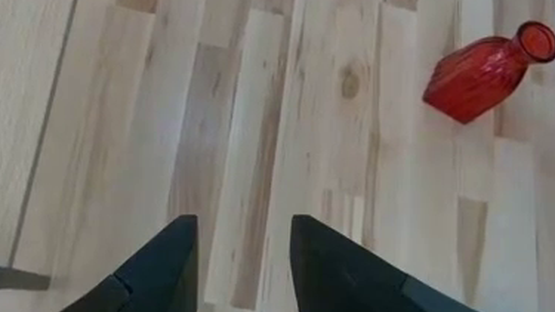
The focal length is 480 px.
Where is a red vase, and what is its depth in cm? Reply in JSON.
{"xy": [478, 74], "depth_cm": 42.5}
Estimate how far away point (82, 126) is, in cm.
41.6
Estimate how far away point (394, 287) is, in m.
0.071
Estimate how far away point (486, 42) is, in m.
0.421
